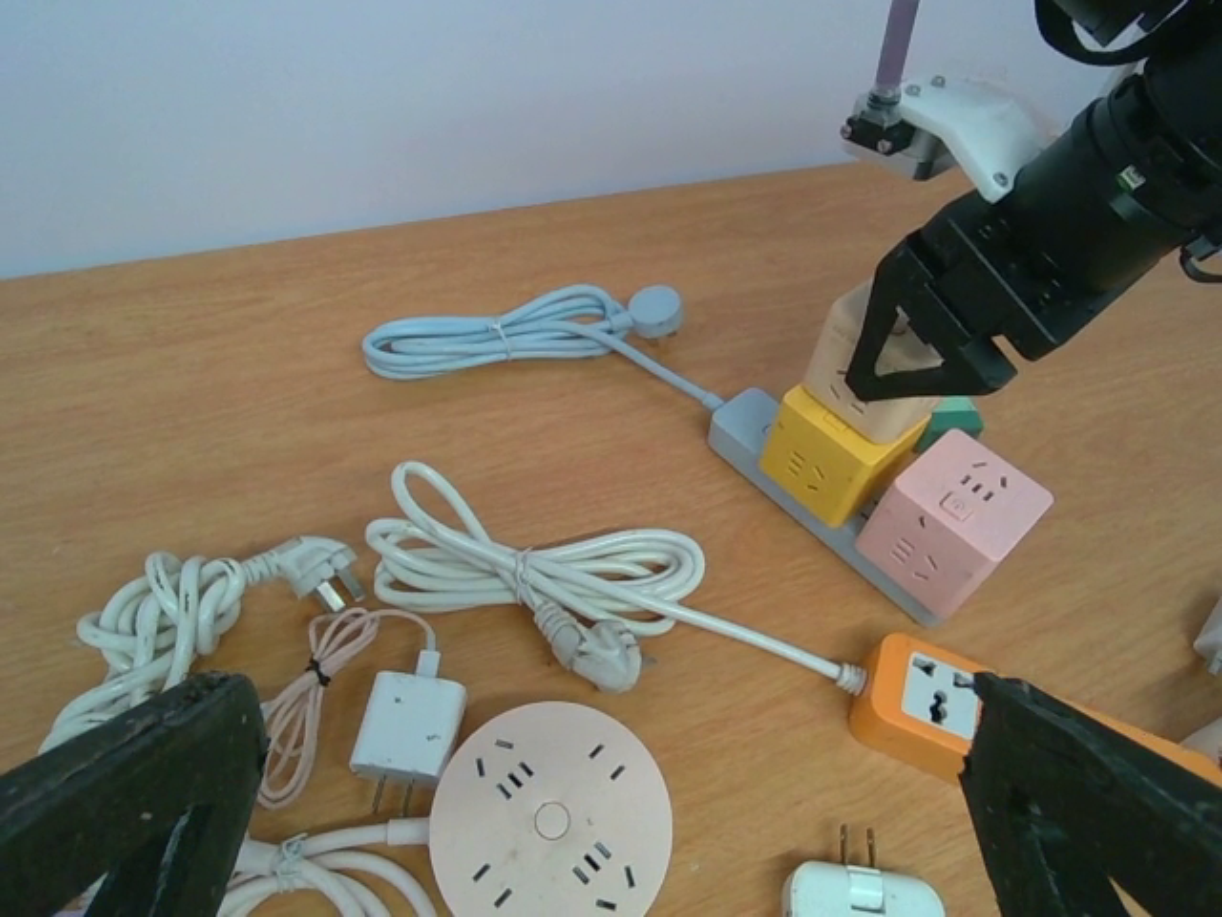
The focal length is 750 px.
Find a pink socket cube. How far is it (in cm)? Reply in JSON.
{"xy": [961, 505], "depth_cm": 35.1}
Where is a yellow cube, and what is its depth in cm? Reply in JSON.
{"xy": [816, 457], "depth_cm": 39.0}
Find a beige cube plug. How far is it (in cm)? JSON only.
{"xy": [881, 421], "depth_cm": 35.9}
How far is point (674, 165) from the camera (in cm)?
65.7
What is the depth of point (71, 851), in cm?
6.3
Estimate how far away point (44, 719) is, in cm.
34.3
